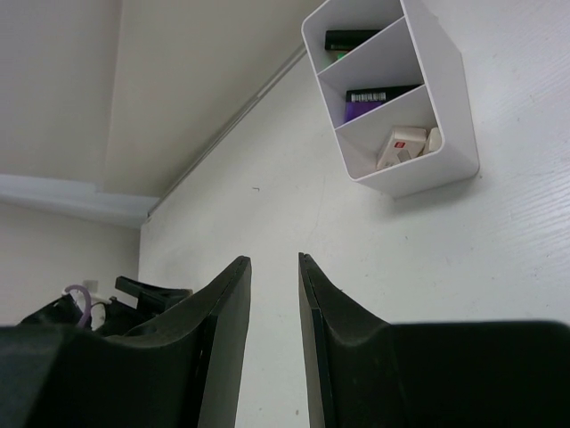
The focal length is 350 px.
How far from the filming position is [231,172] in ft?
2.124

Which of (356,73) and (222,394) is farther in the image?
(356,73)

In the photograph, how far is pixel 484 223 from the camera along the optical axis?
0.299 meters

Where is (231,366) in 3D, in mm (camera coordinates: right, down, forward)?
(-16, 42, 98)

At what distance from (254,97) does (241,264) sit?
0.582m

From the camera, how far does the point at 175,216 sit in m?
0.802

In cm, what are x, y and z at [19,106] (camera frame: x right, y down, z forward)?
(-48.5, -19.9, 63.1)

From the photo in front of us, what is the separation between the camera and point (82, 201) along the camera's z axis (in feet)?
3.073

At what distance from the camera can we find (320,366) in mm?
63

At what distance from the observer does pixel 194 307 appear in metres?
0.091

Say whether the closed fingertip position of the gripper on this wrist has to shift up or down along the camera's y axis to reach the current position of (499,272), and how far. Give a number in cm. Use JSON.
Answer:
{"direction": "down", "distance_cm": 2.6}

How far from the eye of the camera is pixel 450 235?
1.048ft

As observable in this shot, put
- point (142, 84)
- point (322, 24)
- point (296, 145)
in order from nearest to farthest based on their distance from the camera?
point (322, 24)
point (296, 145)
point (142, 84)

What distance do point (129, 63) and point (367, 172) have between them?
0.449m

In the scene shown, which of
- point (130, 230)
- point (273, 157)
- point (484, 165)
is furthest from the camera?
point (130, 230)

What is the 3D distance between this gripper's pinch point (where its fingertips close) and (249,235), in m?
0.412

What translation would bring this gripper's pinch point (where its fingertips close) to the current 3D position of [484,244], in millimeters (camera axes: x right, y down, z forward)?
(172, 5, 147)

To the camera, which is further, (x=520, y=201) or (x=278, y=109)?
(x=278, y=109)

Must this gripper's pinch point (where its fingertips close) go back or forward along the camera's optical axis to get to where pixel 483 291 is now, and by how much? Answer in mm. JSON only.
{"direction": "forward", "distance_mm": 140}

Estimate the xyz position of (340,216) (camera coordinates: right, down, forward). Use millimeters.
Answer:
(65, 0, 425)

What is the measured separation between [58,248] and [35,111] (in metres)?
0.372

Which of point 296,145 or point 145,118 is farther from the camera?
point 145,118

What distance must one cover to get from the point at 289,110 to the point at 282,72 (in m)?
0.088

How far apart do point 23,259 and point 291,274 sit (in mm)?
709

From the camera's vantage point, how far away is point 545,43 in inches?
11.55

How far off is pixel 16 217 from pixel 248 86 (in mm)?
664

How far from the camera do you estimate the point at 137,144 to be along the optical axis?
754mm
